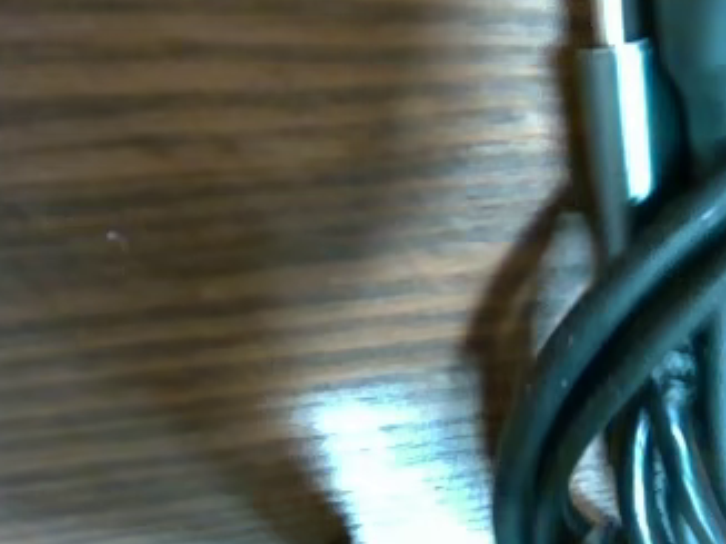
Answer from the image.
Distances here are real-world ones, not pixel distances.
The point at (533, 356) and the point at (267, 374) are 30 millimeters apart.
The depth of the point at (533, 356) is 81 millimeters.
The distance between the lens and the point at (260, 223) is 72 millimeters.
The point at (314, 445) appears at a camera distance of 84 millimeters.
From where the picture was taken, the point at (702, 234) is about 67 millimeters away.
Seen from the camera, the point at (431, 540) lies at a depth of 94 millimeters.
